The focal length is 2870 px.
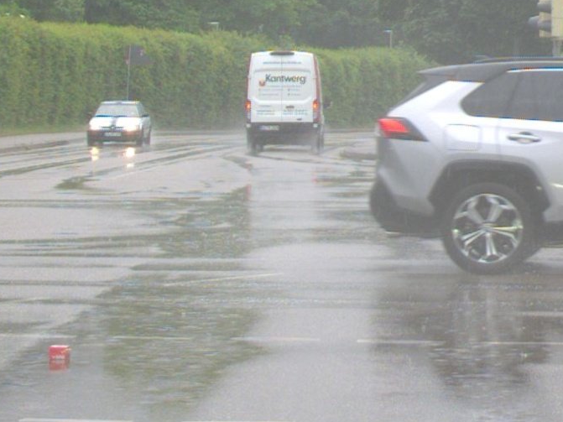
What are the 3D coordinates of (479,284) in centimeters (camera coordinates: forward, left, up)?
(2187, -150, -56)

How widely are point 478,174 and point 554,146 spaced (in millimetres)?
621

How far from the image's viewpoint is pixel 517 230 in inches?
864

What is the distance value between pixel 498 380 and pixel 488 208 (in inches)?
51.7

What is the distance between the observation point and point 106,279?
2197 cm

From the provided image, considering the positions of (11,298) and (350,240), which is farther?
(350,240)

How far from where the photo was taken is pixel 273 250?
22346mm

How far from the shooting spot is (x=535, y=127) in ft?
71.7

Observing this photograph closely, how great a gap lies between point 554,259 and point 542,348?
0.69 metres

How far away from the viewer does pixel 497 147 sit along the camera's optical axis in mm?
21960

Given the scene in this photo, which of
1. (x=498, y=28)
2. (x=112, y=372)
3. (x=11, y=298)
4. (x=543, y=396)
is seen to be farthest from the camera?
(x=498, y=28)

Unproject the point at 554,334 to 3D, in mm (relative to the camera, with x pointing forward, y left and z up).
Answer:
(21870, -2079, -935)

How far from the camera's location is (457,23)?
6986 cm

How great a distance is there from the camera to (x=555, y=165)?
21.9 meters

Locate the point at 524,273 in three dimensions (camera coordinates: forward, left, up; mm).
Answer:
(21887, -1852, -480)

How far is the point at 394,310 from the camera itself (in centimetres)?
2259

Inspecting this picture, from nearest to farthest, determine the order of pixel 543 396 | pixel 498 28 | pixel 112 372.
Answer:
pixel 112 372, pixel 543 396, pixel 498 28

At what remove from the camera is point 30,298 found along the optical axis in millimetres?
20186

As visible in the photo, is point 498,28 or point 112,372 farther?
point 498,28

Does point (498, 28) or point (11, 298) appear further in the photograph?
point (498, 28)

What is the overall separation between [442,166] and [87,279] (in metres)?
2.86

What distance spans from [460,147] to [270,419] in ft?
30.0

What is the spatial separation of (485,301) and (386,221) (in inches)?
38.6
